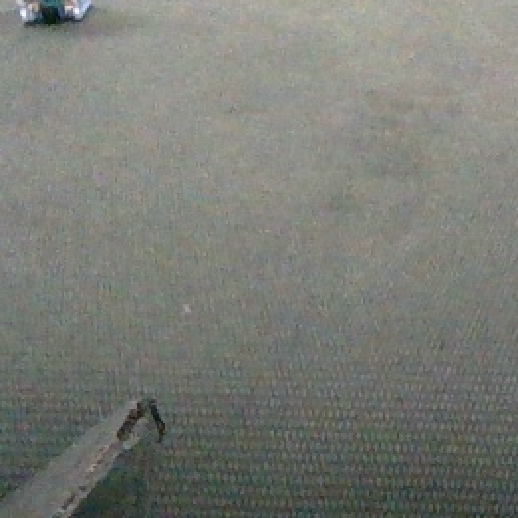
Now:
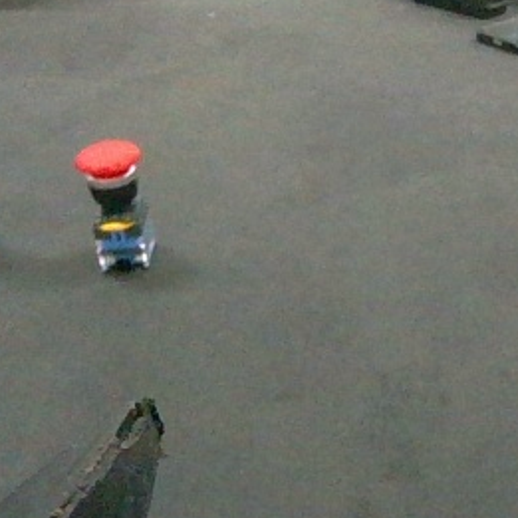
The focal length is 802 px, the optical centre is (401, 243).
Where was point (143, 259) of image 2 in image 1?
[75, 11]
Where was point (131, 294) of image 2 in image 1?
[55, 39]
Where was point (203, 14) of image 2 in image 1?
out of view
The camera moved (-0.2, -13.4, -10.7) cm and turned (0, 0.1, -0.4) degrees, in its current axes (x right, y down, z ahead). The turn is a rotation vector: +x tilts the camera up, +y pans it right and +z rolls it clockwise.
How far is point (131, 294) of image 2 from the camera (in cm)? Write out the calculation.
In image 1: (55, 39)
Lens distortion: small
With the camera's turn undone = (55, 39) rotated by (0, -0.1, 0.4) degrees = (55, 36)
Disparity in y = 36 − 294 = -258 px
Pixels from centre = 36 − 243 = -207 px
Depth = (focal length × move down − pixels from centre × move ahead) / disparity = (802 × (-13.4) − (-207) × (-10.7)) / (-258) = (-10746.8 − 2214.9) / (-258) = -12961.7 / (-258) = 50.2 cm
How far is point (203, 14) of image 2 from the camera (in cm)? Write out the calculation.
In image 1: out of view, so can't triangulate
Depth ≈ 104.2 cm
